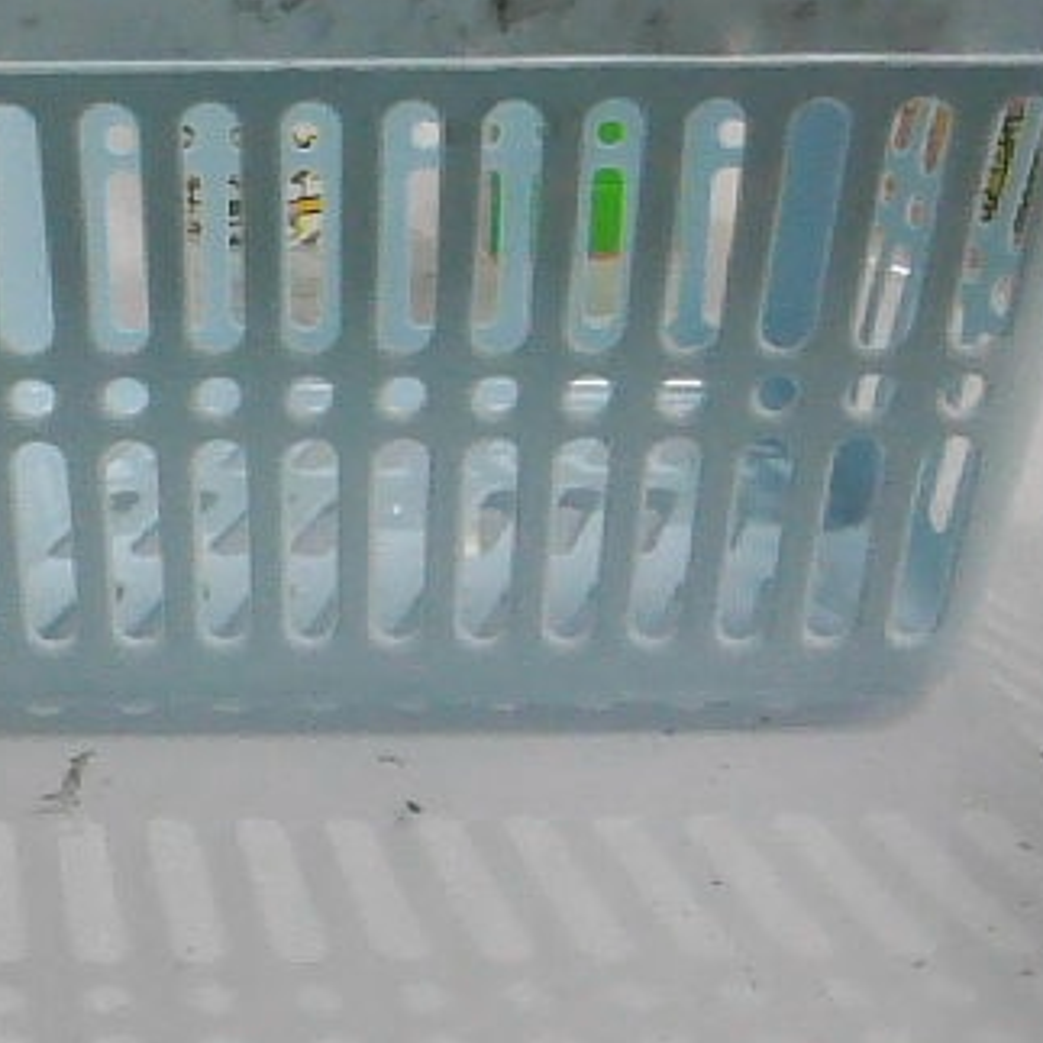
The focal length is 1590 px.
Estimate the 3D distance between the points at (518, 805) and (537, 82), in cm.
15.9
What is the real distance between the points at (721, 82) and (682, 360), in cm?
5.8
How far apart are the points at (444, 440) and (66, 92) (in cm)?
10.5
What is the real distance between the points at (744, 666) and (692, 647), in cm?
1.4
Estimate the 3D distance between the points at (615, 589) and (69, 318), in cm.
13.2
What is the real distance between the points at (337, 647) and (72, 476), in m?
0.072
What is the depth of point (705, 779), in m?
0.356
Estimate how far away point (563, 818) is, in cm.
34.4
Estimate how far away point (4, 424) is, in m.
0.328
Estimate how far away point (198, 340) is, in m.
0.321
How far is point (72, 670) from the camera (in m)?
0.357
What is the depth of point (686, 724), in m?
0.372
